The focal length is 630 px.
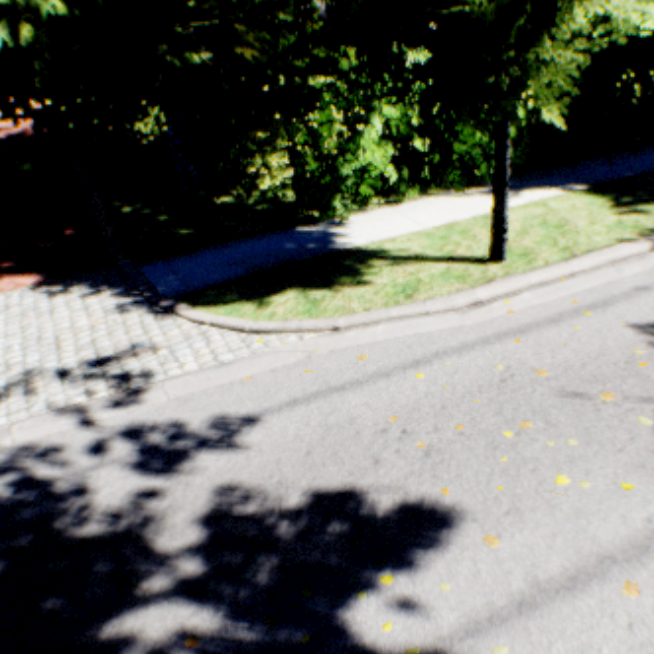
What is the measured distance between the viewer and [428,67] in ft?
19.8

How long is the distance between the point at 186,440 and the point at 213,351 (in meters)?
1.44

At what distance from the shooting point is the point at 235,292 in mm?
7639

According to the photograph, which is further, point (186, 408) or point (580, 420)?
point (186, 408)

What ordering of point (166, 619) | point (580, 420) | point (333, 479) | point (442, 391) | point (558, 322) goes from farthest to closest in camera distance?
point (558, 322), point (442, 391), point (580, 420), point (333, 479), point (166, 619)

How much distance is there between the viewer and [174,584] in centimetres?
398

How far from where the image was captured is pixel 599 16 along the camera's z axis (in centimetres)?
588

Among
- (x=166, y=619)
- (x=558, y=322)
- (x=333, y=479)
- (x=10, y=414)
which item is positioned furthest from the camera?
(x=558, y=322)

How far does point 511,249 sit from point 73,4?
227 inches

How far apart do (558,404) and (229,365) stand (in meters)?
3.15

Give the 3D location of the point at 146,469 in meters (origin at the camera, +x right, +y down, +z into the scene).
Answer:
(-1.43, 1.17, 5.04)

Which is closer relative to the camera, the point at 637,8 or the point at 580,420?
the point at 580,420

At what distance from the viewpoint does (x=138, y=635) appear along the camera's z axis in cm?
367

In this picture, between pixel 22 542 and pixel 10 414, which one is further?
pixel 10 414

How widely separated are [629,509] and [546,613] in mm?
1106

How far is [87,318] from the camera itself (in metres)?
7.52

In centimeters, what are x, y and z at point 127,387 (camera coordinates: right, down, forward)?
(-190, 61, 615)

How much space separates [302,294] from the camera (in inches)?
292

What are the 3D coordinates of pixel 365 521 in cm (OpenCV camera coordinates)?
(27, 137, 428)

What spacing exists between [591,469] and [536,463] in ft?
1.31

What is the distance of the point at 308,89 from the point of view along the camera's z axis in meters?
8.90

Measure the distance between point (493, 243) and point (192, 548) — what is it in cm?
504

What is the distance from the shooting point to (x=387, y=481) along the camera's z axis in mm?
4604
